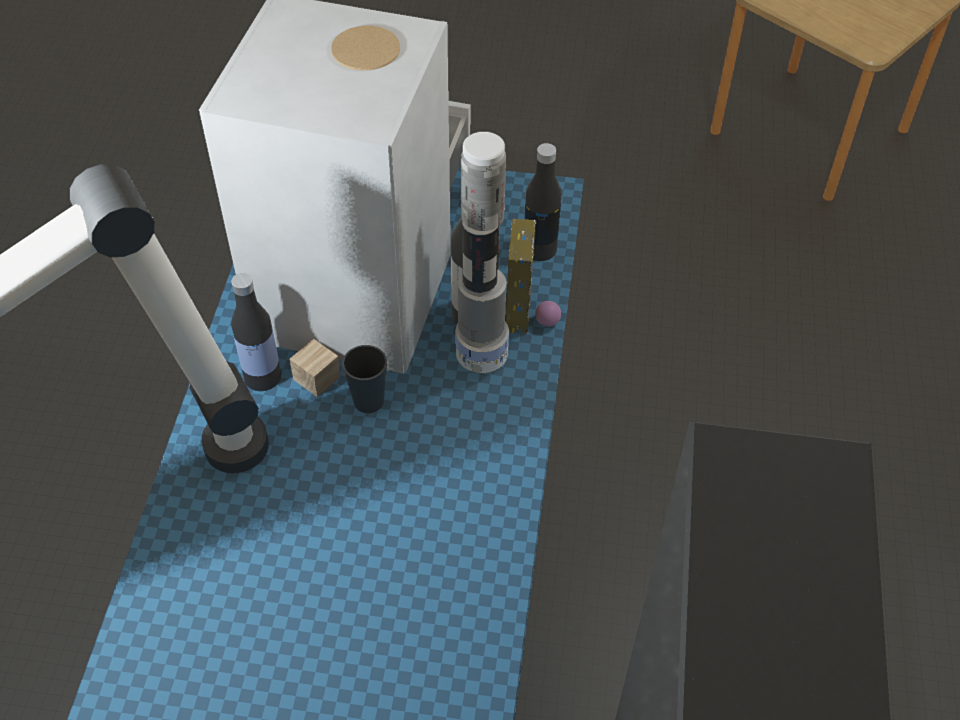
Question: Can you tell how far pixel 431,154 is from the camera?
Answer: about 1.82 metres

Question: Is it the coaster at pixel 365,48 or the bottle at pixel 544,204 that's closer to the camera?
Answer: the coaster

Question: Depth reading at the box at pixel 520,275?
Answer: about 1.90 metres

